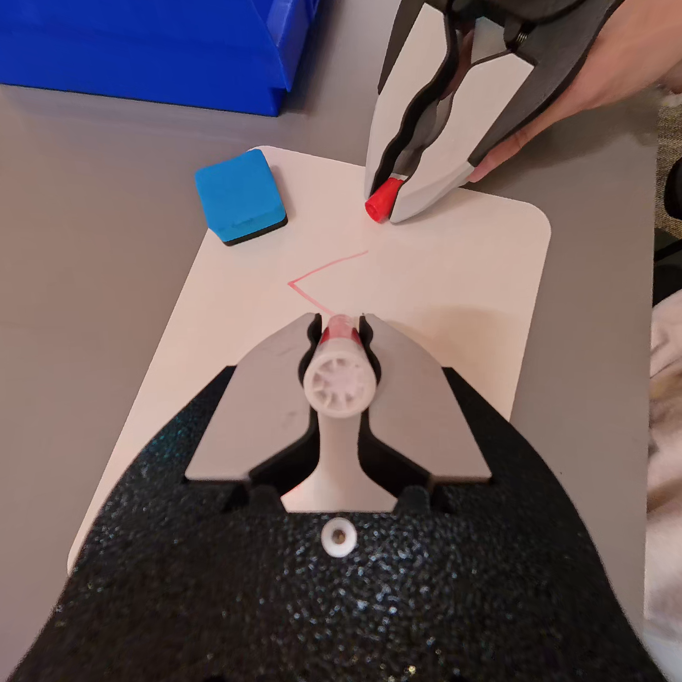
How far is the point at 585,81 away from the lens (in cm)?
13.7

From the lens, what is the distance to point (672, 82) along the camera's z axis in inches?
6.46

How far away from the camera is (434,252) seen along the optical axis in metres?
0.20

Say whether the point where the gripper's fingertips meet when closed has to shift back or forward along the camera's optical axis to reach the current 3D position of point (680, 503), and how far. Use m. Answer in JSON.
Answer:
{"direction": "forward", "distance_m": 0.031}

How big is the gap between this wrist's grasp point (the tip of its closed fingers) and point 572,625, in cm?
11.9

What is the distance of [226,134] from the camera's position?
227mm

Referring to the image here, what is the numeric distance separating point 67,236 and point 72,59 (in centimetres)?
12.7

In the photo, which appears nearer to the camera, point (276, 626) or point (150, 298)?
point (276, 626)

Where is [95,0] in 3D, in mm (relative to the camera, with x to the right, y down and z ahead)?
(-142, -197, 166)

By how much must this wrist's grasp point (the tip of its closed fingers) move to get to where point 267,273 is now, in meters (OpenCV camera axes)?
(-0.051, -0.037, 0.058)

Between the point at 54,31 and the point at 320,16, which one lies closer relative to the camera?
the point at 54,31

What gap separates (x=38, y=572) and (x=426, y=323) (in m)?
0.29

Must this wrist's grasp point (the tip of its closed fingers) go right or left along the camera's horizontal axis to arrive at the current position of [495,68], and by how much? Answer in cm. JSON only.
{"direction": "right", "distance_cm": 7.2}

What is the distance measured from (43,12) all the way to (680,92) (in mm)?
389

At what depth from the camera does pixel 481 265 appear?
7.54 inches

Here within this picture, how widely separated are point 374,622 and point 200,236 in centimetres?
23.5

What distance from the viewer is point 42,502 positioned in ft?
0.61

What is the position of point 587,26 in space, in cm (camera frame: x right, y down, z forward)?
(9.8, -12.5, 11.4)

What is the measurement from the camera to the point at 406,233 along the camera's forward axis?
0.654ft

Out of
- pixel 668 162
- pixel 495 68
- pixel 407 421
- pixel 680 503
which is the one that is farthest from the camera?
pixel 668 162

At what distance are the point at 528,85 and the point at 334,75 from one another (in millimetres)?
167

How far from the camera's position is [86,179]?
229 mm

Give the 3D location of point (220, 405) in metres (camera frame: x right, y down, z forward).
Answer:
(-0.033, 0.018, 0.079)

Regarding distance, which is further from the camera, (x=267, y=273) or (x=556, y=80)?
(x=267, y=273)

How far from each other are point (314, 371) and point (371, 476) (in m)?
0.03

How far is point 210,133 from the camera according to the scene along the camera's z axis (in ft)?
0.75

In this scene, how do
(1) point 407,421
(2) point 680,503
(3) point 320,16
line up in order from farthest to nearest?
1. (3) point 320,16
2. (2) point 680,503
3. (1) point 407,421
